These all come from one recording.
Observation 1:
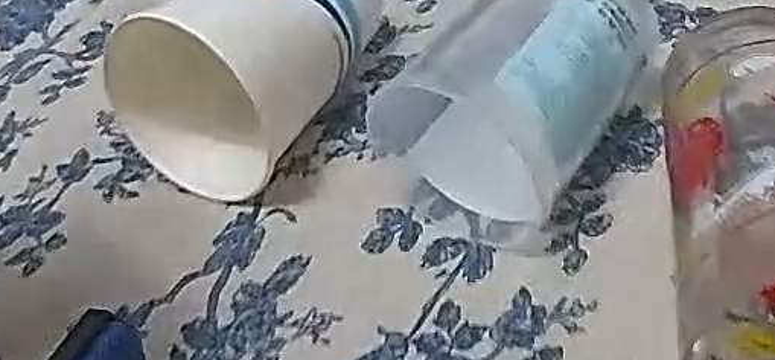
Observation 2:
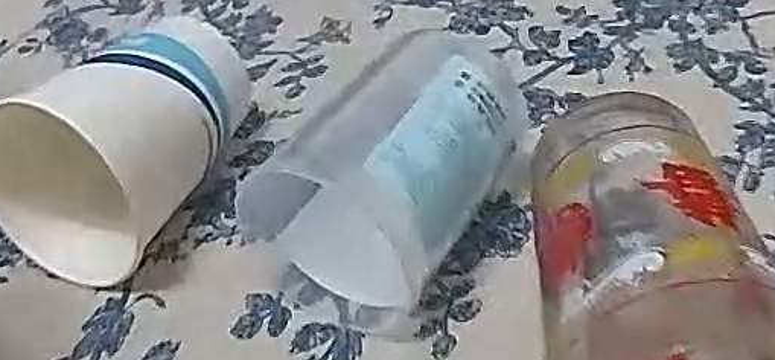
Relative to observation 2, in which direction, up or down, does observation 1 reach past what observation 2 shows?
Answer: Down
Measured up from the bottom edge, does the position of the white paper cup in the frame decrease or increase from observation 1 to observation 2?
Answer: Decrease
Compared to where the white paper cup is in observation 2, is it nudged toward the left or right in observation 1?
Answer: Right
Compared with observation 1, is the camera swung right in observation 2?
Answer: Yes
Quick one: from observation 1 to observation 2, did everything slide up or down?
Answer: Down
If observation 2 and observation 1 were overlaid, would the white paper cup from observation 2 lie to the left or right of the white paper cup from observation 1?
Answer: Left
